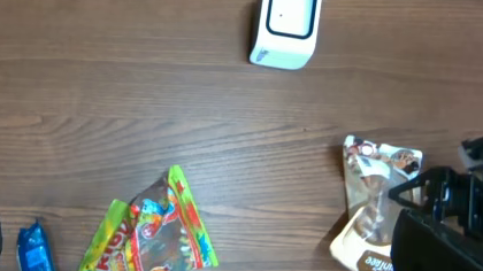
> How far from the camera would you say the snack pouch located at (x=151, y=244) is? Use mm.
roughly 445 millimetres
> Sideways move to line up with the snack pouch located at (x=151, y=244), please. Use mm.
left 51 millimetres
